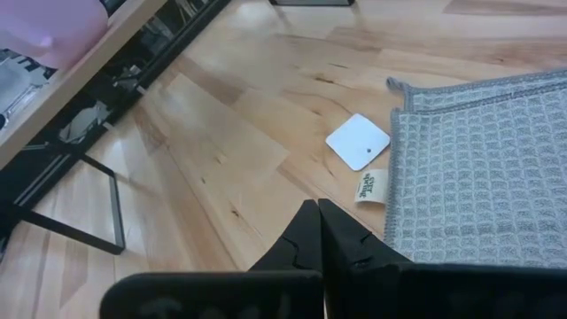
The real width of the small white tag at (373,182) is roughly 1.9 cm.
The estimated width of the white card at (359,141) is 3.5 cm.
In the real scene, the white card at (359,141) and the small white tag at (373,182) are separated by 4.4 cm, point to point.
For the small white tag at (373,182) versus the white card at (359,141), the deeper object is the white card.
